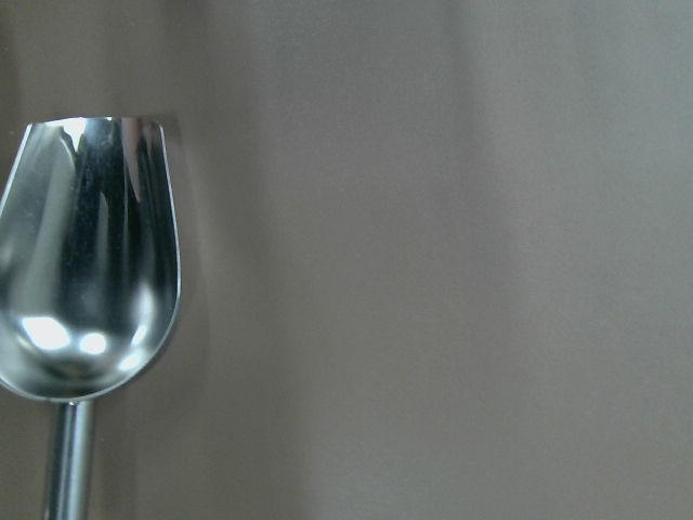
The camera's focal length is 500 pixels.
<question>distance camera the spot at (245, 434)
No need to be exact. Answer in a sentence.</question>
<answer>The spot at (245, 434) is at a depth of 265 millimeters.</answer>
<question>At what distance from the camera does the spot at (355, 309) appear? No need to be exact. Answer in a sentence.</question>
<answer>The distance from the camera to the spot at (355, 309) is 267 millimeters.</answer>
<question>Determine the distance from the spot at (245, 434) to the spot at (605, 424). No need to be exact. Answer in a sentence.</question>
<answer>Taking depth into account, the spot at (245, 434) and the spot at (605, 424) are 191 millimeters apart.</answer>
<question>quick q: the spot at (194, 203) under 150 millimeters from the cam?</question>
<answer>No.</answer>
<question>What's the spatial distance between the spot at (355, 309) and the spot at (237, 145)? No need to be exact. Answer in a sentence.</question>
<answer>Measured in 3D, the distance from the spot at (355, 309) to the spot at (237, 145) is 108 millimeters.</answer>
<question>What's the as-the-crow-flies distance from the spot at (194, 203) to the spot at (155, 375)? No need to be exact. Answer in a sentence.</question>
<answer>The spot at (155, 375) lies at a distance from the spot at (194, 203) of about 94 millimeters.</answer>
